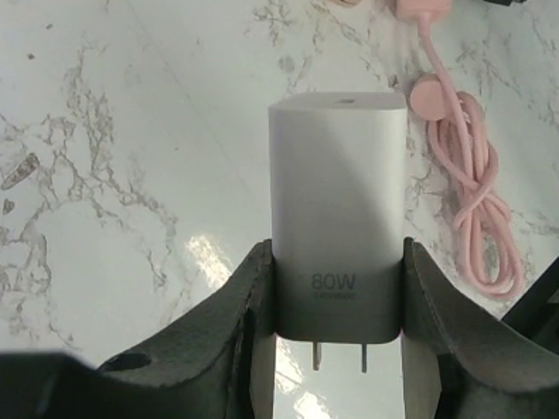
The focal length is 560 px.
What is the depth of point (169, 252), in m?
0.360
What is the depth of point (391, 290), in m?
0.131
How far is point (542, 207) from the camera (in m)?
0.536
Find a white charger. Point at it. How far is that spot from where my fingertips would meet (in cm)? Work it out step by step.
Where the fingertips would meet: pixel (343, 256), depth ≈ 14.9 cm
White charger: pixel (336, 143), depth ≈ 12.1 cm
Ahead = object depth - fingertip depth = 12.1 - 14.9 = -2.8 cm
Right of the fingertips ≈ -0.1 cm
Down from the fingertips ≈ -2.8 cm
Straight-line distance = sqrt(ahead^2 + right^2 + down^2) = sqrt((-2.8)^2 + (-0.1)^2 + (-2.8)^2) = 4.0 cm
